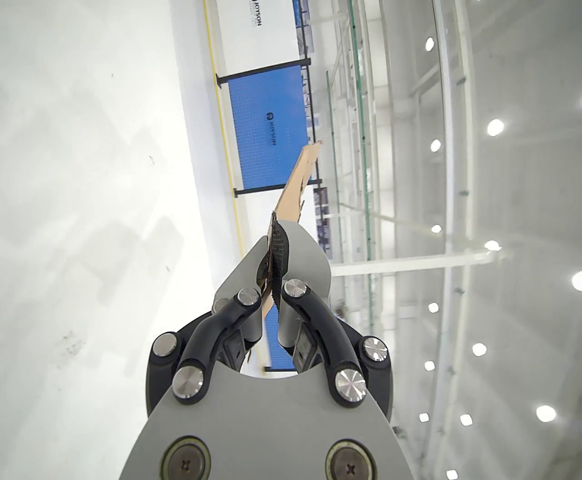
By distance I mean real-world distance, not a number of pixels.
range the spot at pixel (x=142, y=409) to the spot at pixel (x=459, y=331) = 5.29 metres
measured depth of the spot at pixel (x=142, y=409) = 0.26 metres
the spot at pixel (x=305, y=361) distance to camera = 0.08 metres
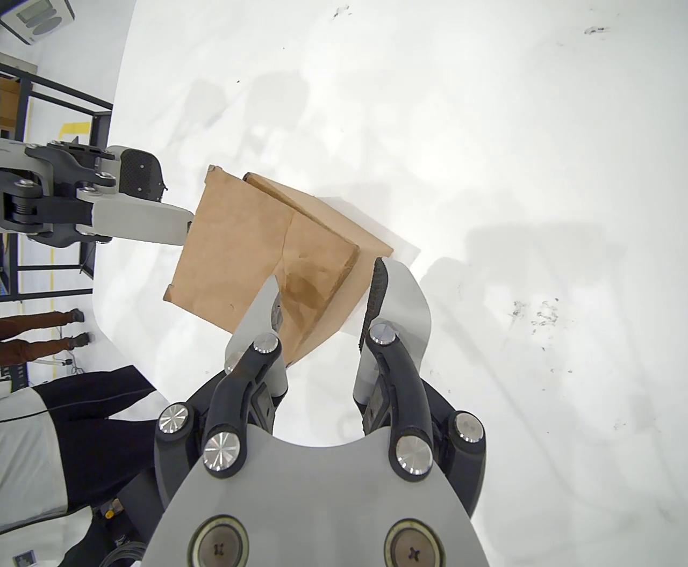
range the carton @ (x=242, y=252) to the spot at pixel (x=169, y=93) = 0.32 metres
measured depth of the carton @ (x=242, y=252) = 0.13 metres
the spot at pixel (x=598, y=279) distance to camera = 0.13 metres
